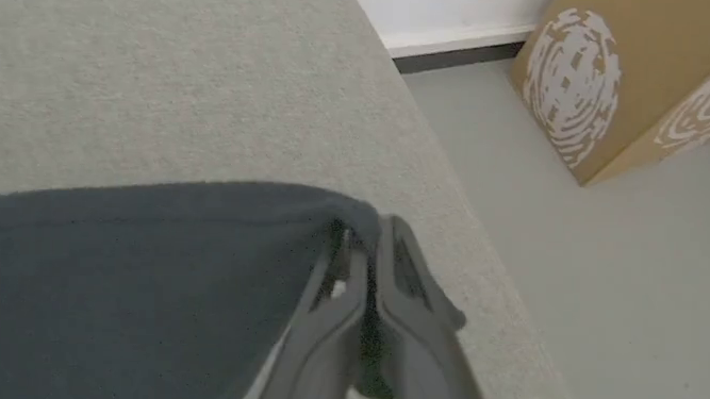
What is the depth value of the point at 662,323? About 72.5 cm.
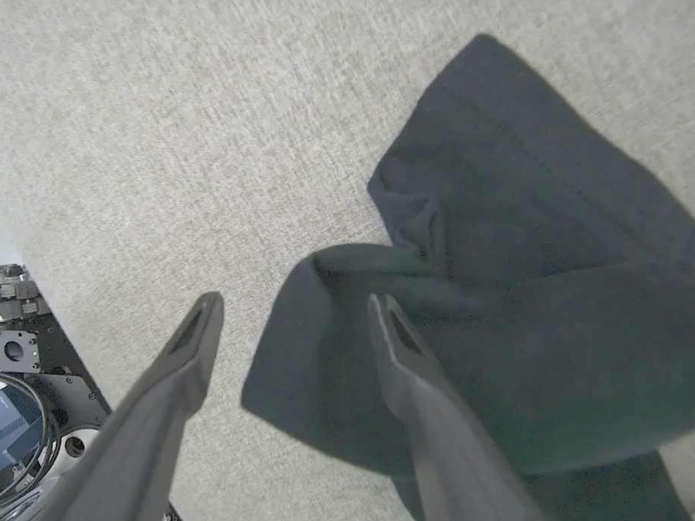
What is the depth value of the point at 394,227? About 13.0 cm.
